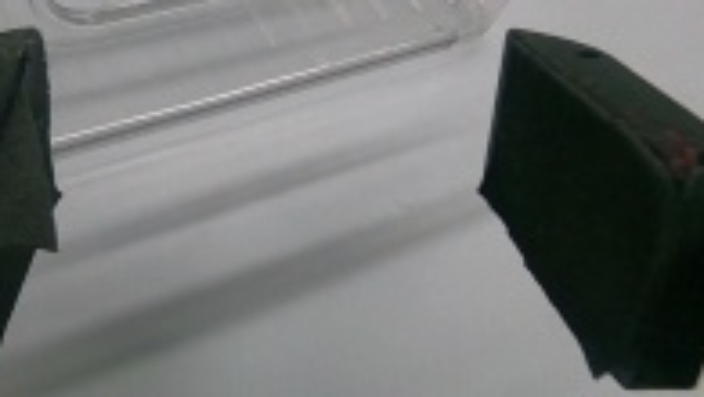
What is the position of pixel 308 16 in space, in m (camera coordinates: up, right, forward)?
(0.042, -0.010, 0.180)

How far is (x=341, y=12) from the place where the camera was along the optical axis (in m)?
0.184

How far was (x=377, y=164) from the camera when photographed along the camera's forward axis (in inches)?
6.51

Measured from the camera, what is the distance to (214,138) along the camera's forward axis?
154mm

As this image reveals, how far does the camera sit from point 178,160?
5.84 inches

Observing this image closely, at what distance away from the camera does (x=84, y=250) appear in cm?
13.2

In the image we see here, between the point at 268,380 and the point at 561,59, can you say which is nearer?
the point at 561,59

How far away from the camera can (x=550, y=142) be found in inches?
3.90

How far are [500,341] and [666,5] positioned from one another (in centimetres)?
12.7

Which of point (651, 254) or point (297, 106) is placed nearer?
point (651, 254)

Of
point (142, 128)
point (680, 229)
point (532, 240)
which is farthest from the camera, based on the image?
point (142, 128)

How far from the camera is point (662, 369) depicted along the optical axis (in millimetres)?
89

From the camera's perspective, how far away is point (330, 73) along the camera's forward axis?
0.173 m

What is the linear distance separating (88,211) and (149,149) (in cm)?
1.8

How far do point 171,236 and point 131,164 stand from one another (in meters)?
0.016

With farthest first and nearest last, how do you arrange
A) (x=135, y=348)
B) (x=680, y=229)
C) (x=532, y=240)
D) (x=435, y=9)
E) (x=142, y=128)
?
(x=435, y=9), (x=142, y=128), (x=135, y=348), (x=532, y=240), (x=680, y=229)

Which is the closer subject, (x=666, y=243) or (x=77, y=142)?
(x=666, y=243)

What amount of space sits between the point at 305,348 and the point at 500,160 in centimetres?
5.1

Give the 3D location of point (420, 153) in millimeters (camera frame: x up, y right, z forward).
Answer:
(10, 14, 171)

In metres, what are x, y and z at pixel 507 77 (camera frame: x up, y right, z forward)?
(0.016, 0.020, 0.106)

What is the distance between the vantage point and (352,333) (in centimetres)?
14.4

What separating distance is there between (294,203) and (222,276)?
2.2cm
